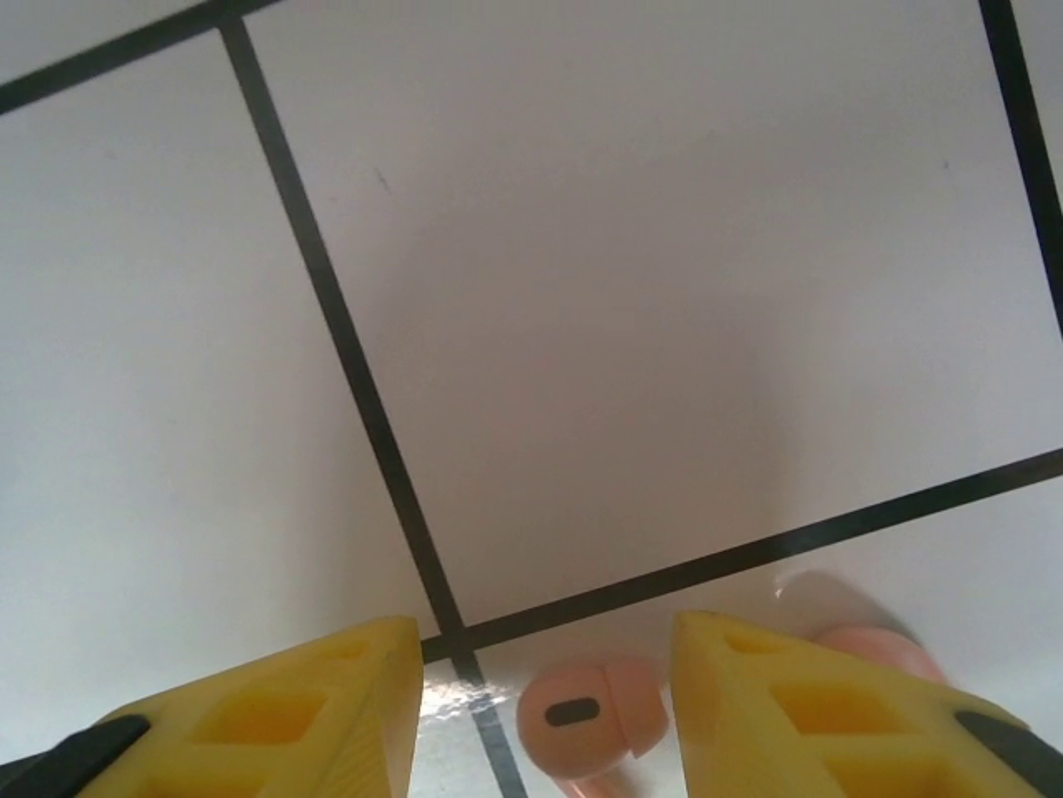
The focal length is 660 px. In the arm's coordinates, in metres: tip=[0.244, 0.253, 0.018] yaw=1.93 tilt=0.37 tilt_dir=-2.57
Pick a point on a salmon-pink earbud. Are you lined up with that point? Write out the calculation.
Salmon-pink earbud: pixel (590, 719)
Where the gripper would land: (549, 621)
Error right in the image ≈ 0.006 m
Error up in the image ≈ -0.009 m
Image right, in the arm's axes = (cos(yaw), sin(yaw)) = (cos(1.93), sin(1.93)) = (-0.352, 0.936)
Image up, in the arm's axes = (-sin(yaw), cos(yaw)) = (-0.936, -0.352)
Move = error right × image right + error up × image up = 0.006 × (-0.352, 0.936) + (-0.009) × (-0.936, -0.352) = (0.006, 0.009) m
Goal = tip + move = (0.244, 0.253) + (0.006, 0.009) = (0.250, 0.262) m
Length of the move = √(0.006² + 0.009²) = 0.011 m
Lined up (within 0.02 m)? 0.011 < 0.02, so yes
